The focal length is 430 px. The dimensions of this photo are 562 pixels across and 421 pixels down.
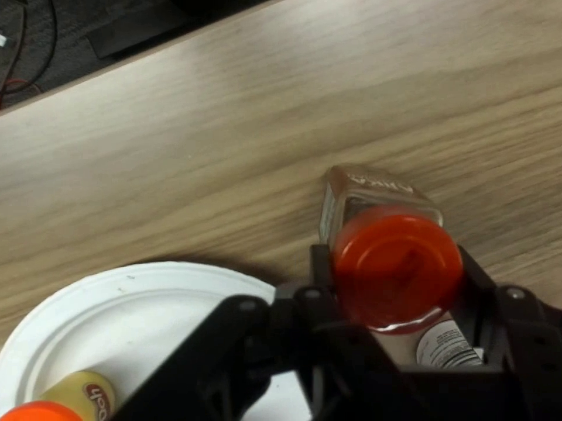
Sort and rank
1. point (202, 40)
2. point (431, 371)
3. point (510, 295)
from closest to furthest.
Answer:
point (431, 371) → point (510, 295) → point (202, 40)

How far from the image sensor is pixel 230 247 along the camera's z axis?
25.4 cm

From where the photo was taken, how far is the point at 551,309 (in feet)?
0.400

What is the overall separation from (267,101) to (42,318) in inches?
6.69

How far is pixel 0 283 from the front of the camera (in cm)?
26.2

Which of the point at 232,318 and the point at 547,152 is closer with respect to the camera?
the point at 232,318

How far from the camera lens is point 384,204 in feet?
0.498

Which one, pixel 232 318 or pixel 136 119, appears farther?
pixel 136 119

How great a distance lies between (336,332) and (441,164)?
169mm

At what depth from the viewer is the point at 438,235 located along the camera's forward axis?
5.43 inches

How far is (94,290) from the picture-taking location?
23.7 centimetres

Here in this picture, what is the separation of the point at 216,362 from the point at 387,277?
0.223 ft

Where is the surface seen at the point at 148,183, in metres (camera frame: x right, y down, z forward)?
(-0.073, -0.015, 0.245)

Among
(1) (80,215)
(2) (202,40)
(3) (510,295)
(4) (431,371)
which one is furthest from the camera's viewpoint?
(1) (80,215)

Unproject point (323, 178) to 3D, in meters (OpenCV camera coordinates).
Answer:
(0.024, -0.018, 0.242)

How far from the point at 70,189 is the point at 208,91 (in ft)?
0.312

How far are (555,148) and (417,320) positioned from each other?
15.9 cm

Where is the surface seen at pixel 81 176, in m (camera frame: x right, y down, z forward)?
(-0.110, -0.019, 0.245)

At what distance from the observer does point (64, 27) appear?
48.62 inches

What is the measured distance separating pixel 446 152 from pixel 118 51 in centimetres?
118.1

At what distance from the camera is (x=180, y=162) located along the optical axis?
24.2cm

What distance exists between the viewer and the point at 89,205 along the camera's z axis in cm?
24.9

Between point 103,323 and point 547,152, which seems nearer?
point 547,152
